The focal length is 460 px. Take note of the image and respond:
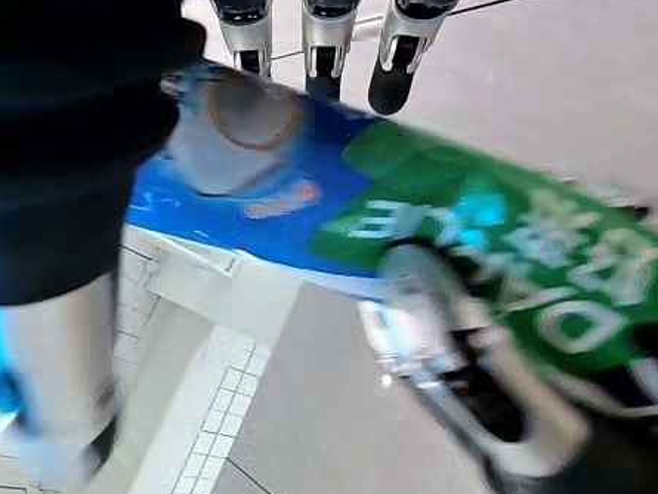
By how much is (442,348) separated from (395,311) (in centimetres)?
1.6

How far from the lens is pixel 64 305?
2.91 inches

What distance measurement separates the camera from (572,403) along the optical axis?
0.13 meters

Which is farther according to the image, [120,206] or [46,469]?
[46,469]

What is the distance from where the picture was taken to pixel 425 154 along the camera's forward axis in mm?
147

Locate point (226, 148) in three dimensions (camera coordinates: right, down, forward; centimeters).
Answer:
(-3.5, -3.3, 15.4)

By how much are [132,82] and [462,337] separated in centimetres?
9.9

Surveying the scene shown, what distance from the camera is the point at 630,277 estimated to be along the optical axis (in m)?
0.14

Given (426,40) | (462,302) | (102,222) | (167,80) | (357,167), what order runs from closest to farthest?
(102,222) < (167,80) < (462,302) < (357,167) < (426,40)

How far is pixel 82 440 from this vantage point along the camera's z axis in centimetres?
10.8

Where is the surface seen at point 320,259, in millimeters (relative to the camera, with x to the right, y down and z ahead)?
(-3, 4, 138)

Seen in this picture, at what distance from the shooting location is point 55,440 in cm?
9.8

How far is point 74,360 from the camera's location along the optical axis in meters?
0.08

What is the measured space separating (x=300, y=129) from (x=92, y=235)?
3.68 inches

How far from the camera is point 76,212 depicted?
0.211 ft

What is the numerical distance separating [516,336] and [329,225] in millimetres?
63

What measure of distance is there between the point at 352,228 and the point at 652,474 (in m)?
0.10

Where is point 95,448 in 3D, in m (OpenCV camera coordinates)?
(-0.064, 0.055, 0.125)

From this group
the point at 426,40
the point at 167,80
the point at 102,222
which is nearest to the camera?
the point at 102,222

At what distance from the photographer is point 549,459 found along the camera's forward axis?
0.12m

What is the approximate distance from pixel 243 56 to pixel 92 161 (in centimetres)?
11.6

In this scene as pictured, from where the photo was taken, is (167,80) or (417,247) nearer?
(167,80)
